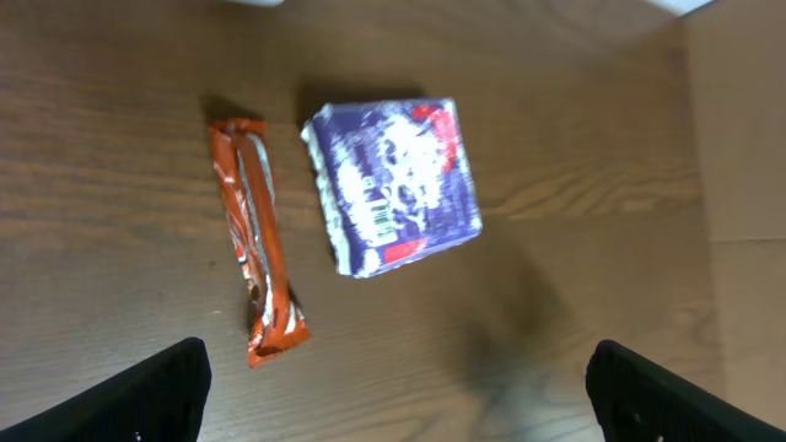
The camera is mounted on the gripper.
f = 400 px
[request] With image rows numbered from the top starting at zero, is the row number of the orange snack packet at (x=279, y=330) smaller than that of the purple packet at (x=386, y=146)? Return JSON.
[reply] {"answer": "no"}
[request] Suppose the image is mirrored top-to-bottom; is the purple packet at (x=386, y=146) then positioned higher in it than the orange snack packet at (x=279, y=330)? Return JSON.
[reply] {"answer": "no"}
